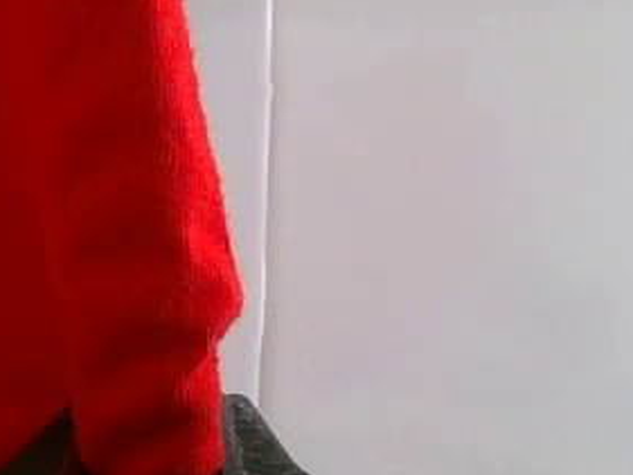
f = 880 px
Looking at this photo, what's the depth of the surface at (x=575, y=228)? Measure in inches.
about 30.2 inches

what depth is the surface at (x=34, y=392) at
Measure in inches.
about 5.7 inches

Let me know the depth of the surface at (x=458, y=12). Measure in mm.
about 764 millimeters

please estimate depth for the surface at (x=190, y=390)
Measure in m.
about 0.096 meters

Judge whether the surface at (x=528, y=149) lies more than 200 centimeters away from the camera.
no

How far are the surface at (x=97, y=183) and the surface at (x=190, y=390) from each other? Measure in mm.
about 25 millimeters

